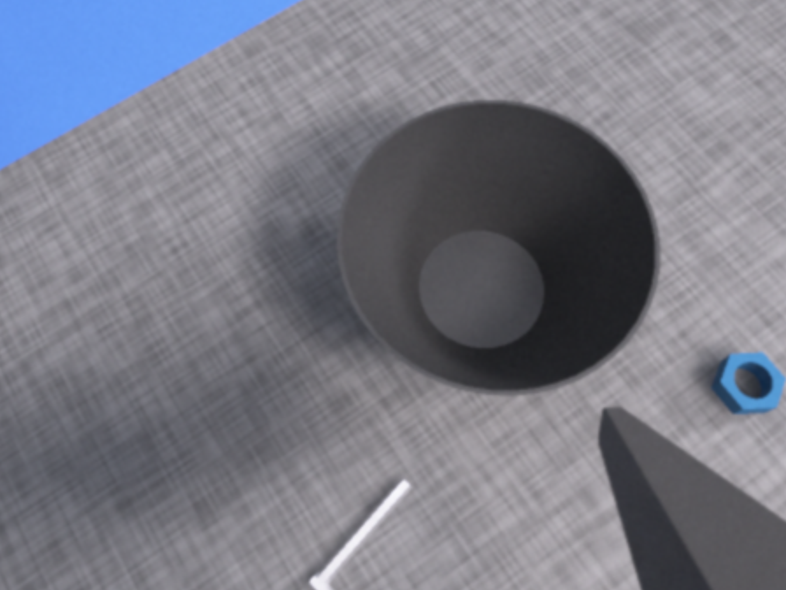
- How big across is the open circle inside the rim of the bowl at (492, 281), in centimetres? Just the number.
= 8
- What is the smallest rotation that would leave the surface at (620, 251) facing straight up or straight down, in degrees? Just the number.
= 63
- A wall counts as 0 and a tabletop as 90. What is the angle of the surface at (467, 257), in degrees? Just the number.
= 90
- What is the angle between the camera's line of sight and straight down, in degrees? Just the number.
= 19
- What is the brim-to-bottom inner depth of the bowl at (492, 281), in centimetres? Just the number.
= 4
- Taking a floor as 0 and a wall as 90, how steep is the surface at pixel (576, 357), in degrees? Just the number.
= 64
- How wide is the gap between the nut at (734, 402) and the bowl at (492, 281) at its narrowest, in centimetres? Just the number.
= 4
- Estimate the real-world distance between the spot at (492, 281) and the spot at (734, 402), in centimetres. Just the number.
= 8
